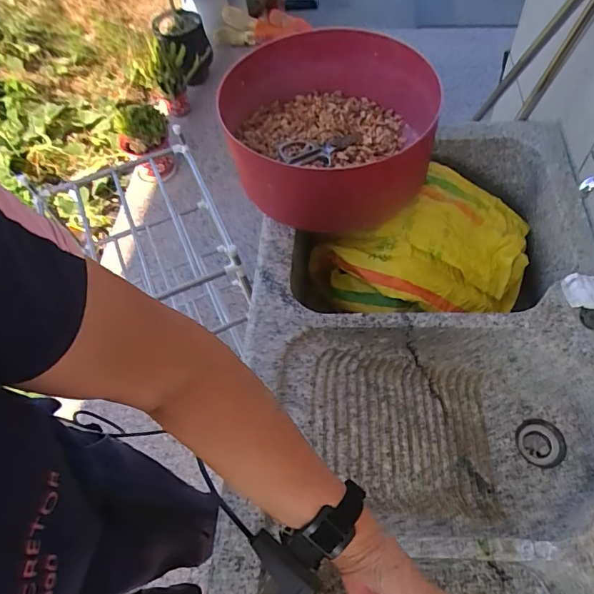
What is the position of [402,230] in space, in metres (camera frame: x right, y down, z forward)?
(0.177, -0.106, 0.706)

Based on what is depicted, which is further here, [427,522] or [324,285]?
[324,285]

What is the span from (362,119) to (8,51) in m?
2.207

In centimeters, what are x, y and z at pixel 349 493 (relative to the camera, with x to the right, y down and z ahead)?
(4.9, 17.5, 37.1)

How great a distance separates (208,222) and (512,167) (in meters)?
1.105

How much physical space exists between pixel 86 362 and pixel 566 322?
1.956ft

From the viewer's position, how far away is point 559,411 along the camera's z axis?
23.62 inches

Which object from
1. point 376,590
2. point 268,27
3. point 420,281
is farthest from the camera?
point 268,27

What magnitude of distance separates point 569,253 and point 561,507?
381mm

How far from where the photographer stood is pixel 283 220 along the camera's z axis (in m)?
0.719

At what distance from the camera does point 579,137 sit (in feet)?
2.449

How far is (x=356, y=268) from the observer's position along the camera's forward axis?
0.742 meters

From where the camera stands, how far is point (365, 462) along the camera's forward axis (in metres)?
0.555

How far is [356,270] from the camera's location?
74.4 centimetres

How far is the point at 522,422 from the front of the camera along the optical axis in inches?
23.65

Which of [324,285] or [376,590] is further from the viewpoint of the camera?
[324,285]

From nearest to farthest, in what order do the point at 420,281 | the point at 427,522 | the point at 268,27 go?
the point at 427,522 → the point at 420,281 → the point at 268,27

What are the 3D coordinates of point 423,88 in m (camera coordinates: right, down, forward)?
(0.231, -0.366, 0.784)

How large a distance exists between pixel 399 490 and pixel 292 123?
2.023 feet

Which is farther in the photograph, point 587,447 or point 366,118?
point 366,118

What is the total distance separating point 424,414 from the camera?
60.5 centimetres

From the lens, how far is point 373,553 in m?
0.340
